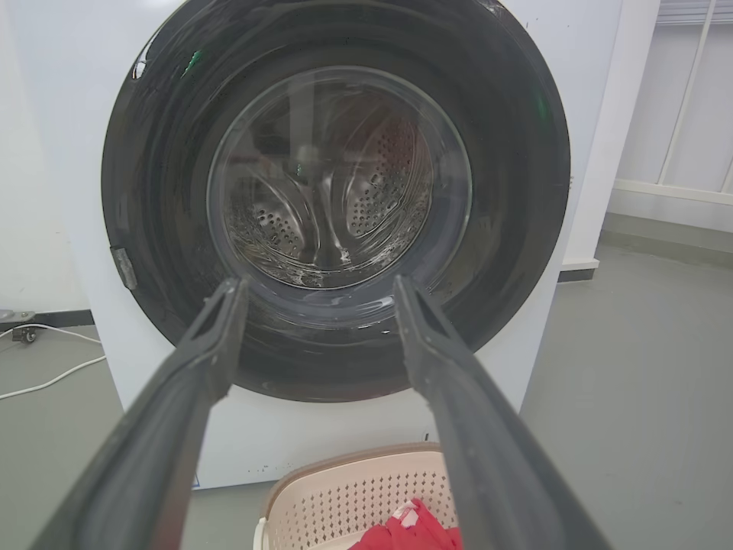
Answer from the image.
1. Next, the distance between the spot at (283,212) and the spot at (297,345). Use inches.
A straight line from the spot at (283,212) to the spot at (297,345) would be 6.7 in long.
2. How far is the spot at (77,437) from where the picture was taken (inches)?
The camera is separated from the spot at (77,437) by 27.0 in.
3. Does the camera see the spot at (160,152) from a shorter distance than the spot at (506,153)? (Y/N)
Y
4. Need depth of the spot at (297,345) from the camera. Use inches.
The picture puts the spot at (297,345) at a depth of 18.6 in.
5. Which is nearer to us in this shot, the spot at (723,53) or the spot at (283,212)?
From the camera's viewpoint, the closer of the spot at (723,53) and the spot at (283,212) is the spot at (283,212).
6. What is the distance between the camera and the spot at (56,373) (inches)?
From the viewpoint of this photo, the spot at (56,373) is 32.9 in away.
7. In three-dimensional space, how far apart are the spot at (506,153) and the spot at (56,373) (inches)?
Measured in 3D, the distance from the spot at (506,153) to the spot at (56,373) is 41.9 in.
